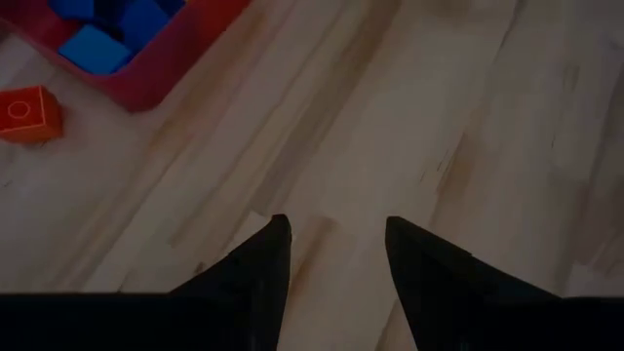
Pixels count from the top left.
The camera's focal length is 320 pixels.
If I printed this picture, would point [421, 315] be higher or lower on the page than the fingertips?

Lower.

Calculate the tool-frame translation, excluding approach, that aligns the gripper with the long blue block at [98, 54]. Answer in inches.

Left: 6.5 in and up: 2.5 in.

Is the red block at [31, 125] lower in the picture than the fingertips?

No.

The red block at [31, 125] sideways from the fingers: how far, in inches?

Left: 8.2 in.

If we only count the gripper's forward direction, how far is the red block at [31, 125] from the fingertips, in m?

0.120 m.

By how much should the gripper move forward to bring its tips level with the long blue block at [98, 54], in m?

0.145 m.

